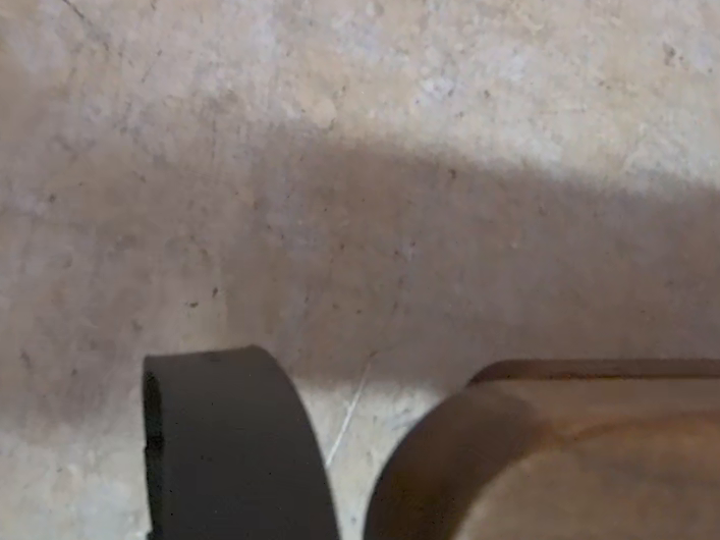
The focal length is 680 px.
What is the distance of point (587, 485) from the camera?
11.7 centimetres

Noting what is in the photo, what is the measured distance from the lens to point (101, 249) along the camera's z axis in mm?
163

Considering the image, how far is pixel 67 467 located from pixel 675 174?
0.730 feet

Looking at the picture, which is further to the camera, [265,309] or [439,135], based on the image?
[439,135]

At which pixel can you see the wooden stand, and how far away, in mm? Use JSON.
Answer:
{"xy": [695, 515], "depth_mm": 130}

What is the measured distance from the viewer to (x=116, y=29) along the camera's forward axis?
169mm

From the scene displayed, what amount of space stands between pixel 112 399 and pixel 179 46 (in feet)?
0.289

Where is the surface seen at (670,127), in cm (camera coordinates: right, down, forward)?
(10.9, -4.9, 26.6)

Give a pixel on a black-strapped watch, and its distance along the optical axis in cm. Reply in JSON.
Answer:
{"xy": [236, 464], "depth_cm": 8.7}

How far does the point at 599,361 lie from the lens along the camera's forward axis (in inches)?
9.40

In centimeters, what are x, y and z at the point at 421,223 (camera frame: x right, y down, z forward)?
(1.7, -1.3, 21.0)

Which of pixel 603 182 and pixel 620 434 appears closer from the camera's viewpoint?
pixel 620 434

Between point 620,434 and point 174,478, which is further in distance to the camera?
point 620,434

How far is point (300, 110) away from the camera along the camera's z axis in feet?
0.634

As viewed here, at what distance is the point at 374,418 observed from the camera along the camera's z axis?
198 mm

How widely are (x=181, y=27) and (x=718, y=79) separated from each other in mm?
208

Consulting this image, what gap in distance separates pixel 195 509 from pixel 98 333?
3.64 inches

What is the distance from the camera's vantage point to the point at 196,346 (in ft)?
0.571

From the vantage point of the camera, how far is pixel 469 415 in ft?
0.388
